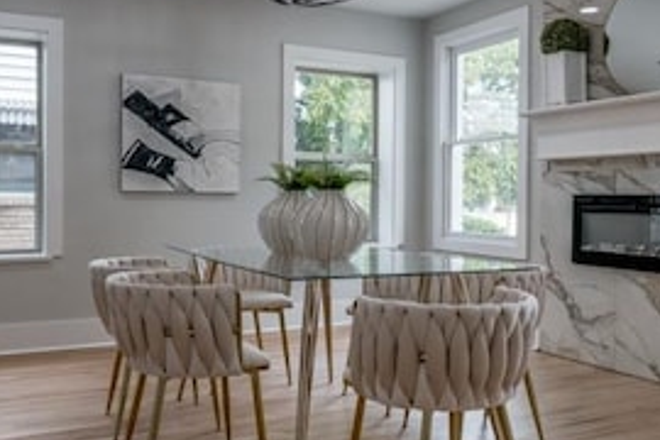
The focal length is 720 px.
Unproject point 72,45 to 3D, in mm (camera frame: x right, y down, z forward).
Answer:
(-1699, -1161, 4824)

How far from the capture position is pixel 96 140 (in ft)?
16.1

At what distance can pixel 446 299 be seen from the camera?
10.1ft

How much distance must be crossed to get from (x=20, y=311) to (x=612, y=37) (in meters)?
4.07

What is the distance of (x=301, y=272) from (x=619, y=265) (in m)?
2.45

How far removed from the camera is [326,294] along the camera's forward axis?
2901mm

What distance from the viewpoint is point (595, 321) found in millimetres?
4329

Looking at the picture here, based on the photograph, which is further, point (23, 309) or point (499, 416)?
point (23, 309)

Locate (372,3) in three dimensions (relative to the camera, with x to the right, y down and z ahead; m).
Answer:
(0.34, -1.67, 5.48)

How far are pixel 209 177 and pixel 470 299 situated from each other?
2.67 metres

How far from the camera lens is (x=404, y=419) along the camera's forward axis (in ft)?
10.8

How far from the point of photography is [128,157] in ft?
16.2

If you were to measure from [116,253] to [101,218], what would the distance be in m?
0.26

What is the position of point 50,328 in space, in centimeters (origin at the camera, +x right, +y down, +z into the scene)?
(-182, 71, 479)

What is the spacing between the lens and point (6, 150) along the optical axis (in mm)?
4731

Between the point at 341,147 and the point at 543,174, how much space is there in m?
1.71

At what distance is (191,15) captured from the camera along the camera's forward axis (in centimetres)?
514

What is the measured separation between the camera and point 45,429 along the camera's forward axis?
3.15 meters

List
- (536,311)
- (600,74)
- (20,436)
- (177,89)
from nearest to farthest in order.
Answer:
(536,311) < (20,436) < (600,74) < (177,89)

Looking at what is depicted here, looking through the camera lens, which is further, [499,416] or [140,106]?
[140,106]

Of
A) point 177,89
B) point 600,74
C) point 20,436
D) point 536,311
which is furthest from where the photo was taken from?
point 177,89

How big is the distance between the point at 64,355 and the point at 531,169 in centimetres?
329

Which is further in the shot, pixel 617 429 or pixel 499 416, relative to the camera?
pixel 617 429
